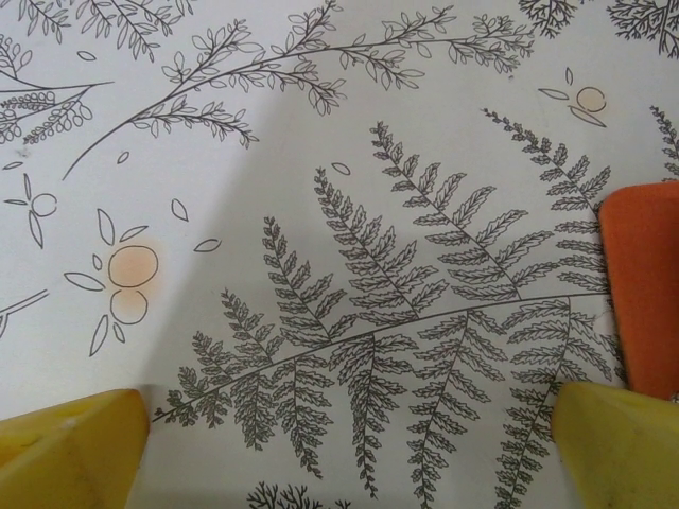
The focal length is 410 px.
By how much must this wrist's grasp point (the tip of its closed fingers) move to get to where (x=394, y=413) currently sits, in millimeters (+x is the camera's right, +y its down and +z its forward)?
(10, 2, 1)

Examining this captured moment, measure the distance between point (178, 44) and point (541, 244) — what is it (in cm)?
11.2

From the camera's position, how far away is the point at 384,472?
93mm

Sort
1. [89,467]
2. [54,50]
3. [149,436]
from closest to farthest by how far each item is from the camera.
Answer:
[89,467], [149,436], [54,50]

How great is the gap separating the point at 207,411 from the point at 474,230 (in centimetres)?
7.8

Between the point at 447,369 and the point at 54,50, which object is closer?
the point at 447,369

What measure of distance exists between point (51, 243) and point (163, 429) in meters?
0.056

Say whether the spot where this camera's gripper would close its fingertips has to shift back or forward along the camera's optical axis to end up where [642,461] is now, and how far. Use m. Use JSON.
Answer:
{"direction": "back", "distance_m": 0.026}

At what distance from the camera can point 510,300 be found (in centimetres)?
9.9

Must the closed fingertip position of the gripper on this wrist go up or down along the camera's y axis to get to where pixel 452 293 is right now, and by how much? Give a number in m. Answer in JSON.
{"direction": "up", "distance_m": 0.025}

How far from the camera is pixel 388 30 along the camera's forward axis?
0.373 ft

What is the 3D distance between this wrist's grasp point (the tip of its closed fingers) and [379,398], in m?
0.007

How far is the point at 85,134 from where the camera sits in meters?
0.111

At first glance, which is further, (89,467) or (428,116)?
(428,116)

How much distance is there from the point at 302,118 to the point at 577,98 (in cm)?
7.3

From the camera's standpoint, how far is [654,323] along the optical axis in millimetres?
92

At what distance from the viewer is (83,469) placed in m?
0.074

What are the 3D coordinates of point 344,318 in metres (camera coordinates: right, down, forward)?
(0.000, 0.015, 0.099)

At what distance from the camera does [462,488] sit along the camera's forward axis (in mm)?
91

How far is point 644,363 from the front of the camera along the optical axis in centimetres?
9.1

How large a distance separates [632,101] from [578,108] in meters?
0.014

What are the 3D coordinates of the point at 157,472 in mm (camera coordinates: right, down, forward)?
(-43, 50, 94)

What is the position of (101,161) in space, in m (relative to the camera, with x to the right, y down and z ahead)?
(-0.065, -0.025, 0.109)

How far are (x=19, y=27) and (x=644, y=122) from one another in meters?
0.175

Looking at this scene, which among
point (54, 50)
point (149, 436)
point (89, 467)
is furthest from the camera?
point (54, 50)

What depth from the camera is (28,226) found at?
0.107 metres

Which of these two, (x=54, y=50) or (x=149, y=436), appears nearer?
(x=149, y=436)
